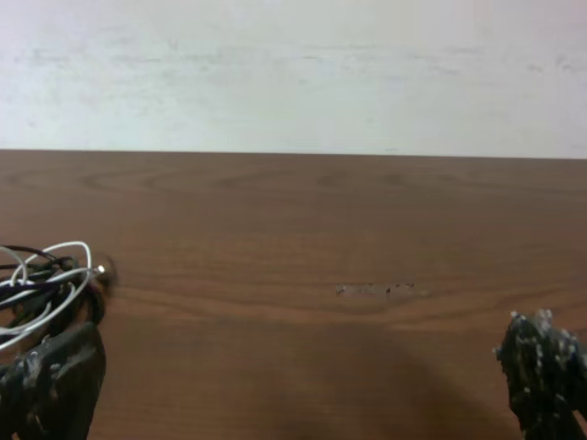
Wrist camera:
How far left or right of the fingertips is the faint pale scuff at x=377, y=290? Tell me briefly. Close to 7.2 cm right.
How much does the wrist need to advance for the fingertips to be even with the faint pale scuff at x=377, y=290? Tell me briefly. About 22.1 cm.
